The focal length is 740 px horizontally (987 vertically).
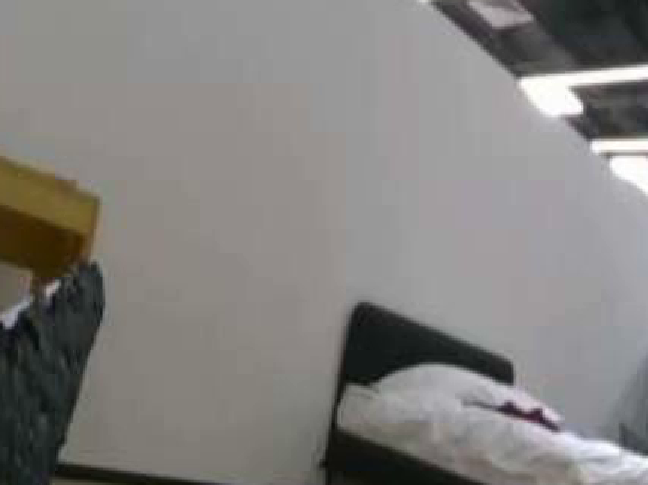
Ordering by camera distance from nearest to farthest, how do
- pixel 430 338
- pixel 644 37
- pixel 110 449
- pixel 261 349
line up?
pixel 110 449
pixel 261 349
pixel 430 338
pixel 644 37

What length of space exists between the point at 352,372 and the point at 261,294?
624 millimetres

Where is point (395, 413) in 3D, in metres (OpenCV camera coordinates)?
(0.334, 0.589, 3.362)

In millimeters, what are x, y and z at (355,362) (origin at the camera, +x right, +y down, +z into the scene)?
(166, 453, 3680)

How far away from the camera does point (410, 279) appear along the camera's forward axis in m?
3.968

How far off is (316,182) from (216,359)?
31.97 inches

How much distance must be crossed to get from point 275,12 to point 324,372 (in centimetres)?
128.4

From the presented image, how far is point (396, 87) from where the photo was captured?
3.861 m

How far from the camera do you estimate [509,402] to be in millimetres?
3515

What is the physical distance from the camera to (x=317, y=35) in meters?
3.511

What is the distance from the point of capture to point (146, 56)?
2.947 m

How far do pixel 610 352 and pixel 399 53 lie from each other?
2.660 meters

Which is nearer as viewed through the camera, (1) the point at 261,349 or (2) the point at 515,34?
(1) the point at 261,349

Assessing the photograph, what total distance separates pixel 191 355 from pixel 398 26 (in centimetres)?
170.2

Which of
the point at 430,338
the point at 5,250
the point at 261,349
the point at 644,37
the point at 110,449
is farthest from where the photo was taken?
the point at 644,37

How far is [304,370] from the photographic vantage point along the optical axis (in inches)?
137.96

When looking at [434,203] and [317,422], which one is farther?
[434,203]

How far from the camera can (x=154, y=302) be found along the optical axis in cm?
299.5

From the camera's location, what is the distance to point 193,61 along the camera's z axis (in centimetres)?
308.3

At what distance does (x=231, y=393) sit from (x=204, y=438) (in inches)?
7.63

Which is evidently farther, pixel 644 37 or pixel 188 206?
pixel 644 37

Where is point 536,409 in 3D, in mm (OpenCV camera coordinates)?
(1007, 592, 3417)

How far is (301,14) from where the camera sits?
135.73 inches
